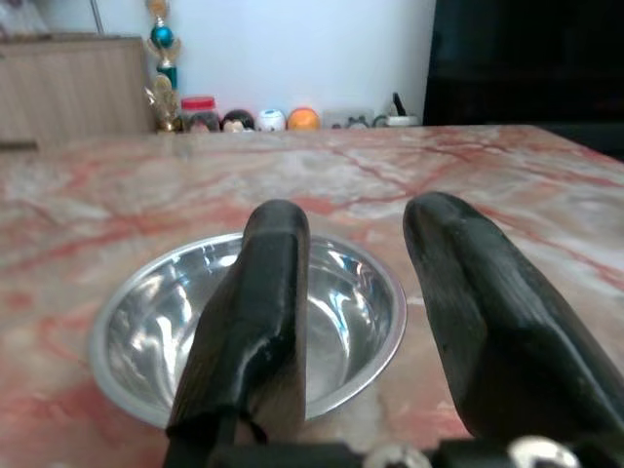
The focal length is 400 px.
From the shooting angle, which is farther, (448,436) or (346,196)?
(346,196)

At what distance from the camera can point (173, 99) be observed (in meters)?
1.231

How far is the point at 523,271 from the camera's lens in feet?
0.210

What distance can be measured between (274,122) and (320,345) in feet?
3.689

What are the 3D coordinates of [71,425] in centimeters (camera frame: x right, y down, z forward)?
(-11.7, 9.5, 19.4)

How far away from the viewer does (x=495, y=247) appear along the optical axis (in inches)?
2.71

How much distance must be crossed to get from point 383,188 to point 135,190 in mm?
301

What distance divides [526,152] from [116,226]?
1.822 ft

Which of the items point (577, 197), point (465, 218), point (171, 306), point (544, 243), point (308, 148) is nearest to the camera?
point (465, 218)

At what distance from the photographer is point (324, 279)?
0.791 feet

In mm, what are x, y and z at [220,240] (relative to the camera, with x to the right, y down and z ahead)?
(-57, 6, 249)

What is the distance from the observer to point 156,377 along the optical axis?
0.190 m

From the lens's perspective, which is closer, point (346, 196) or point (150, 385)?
point (150, 385)

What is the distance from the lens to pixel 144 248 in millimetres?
354

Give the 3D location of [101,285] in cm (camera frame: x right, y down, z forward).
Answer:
(-16.0, 4.2, 30.2)

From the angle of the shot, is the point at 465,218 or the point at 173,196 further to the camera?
the point at 173,196

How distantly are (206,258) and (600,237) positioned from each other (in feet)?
1.093

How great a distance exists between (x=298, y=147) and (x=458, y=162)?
0.244 m

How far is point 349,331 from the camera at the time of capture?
0.717 ft

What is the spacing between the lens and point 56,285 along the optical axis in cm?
30.5

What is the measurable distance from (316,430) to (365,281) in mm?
81

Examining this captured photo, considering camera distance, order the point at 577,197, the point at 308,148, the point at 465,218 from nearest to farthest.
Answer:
the point at 465,218
the point at 577,197
the point at 308,148

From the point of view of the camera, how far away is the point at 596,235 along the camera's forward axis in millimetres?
349
